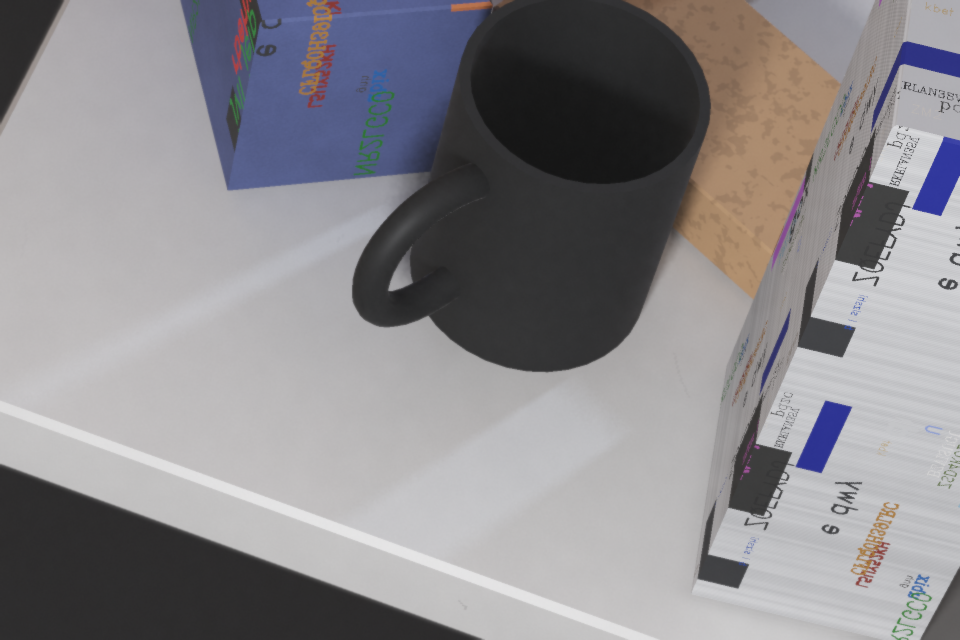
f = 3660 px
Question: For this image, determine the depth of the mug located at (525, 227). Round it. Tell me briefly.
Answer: The mug located at (525, 227) sits about 0.97 m away.

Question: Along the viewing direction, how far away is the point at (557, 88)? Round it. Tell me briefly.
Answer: It's about 1.02 m away.

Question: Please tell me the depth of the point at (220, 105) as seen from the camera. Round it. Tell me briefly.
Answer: Maybe 1.04 m.

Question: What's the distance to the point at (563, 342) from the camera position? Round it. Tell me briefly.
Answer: The camera is 1.01 m from the point at (563, 342).

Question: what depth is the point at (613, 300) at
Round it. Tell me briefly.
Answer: 1.00 m or so.

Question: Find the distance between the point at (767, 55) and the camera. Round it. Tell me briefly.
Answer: Looks like 1.07 m.

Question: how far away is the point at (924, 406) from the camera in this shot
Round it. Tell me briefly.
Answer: Its depth is about 0.90 m.

